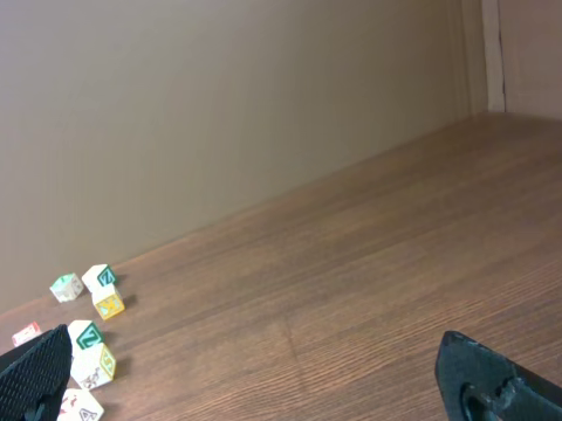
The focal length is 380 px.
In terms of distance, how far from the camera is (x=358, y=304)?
0.361m

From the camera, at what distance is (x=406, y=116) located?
653 mm

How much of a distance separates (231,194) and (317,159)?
156mm

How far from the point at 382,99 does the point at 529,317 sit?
1.399 feet

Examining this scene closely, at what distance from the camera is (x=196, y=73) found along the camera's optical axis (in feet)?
1.785

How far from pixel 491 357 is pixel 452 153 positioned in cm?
54.4

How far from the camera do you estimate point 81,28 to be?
488 millimetres

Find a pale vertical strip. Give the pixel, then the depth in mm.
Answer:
(492, 53), 630 mm

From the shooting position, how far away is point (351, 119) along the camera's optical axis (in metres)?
0.631

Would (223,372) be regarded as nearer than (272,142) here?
Yes

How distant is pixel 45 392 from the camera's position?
0.260 feet

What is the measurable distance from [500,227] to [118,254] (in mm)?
538

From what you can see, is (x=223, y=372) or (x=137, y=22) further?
(x=137, y=22)

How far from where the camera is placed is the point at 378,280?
382mm

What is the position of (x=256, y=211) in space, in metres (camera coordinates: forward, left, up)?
(0.617, 0.040, -0.001)

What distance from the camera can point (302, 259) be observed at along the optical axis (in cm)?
45.5

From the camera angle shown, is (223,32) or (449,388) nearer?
(449,388)

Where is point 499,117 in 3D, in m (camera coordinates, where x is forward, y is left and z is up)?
(0.628, -0.347, 0.149)
